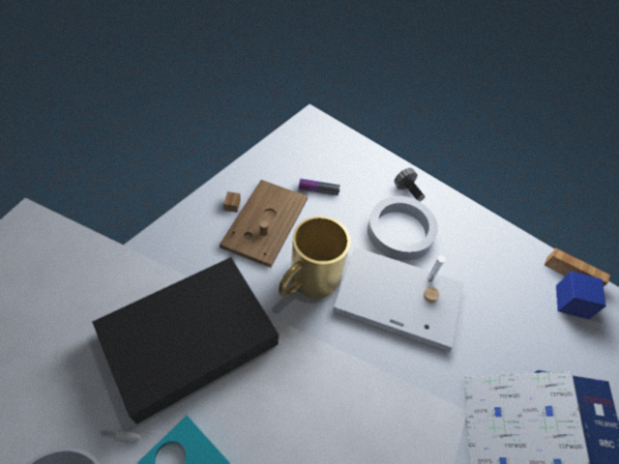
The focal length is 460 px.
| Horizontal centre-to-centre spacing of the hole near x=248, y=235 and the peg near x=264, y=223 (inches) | 0.9 inches |
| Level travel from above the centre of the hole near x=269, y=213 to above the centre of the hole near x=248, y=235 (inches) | 2.0 inches |
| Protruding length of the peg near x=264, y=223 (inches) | 0.9 inches |
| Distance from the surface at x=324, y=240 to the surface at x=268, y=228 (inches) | 3.4 inches |
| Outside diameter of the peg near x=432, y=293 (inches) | 0.8 inches |
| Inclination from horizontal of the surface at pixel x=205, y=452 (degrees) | 0 degrees |
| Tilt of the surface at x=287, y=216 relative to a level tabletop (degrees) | 0 degrees |
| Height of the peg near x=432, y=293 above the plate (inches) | 0.3 inches |
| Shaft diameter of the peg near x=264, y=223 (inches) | 0.5 inches |
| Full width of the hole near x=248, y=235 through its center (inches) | 0.5 inches |
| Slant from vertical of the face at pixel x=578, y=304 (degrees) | 1 degree |
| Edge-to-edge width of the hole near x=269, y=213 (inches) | 0.8 inches |
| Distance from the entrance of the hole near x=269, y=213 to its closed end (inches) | 0.2 inches |
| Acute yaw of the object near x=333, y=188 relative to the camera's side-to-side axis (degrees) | 9 degrees |
